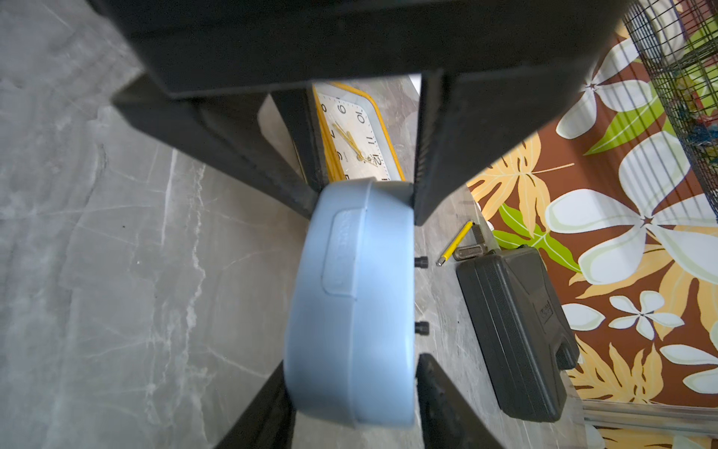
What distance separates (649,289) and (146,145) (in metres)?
0.746

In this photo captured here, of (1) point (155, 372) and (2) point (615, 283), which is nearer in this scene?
(1) point (155, 372)

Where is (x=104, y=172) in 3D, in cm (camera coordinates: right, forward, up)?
(-14.1, 14.0, 2.6)

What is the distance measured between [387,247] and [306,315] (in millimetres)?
31

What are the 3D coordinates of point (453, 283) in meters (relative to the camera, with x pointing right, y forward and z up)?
(0.134, 0.353, -0.078)

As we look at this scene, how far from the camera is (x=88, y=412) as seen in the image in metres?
0.109

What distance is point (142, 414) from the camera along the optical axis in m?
0.119

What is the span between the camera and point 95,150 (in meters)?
0.140

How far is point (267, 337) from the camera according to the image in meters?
0.168

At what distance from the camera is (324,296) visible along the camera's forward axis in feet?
0.246

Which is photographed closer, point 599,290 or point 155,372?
point 155,372

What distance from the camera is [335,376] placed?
0.228 ft

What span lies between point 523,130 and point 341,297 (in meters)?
0.057

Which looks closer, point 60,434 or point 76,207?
point 60,434

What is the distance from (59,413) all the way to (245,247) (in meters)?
0.104

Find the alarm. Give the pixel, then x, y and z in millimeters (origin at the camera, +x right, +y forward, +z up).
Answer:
[357,303], at (0, 73, -21)

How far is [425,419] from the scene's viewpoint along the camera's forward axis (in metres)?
0.086

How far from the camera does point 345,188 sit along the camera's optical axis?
9.6 centimetres
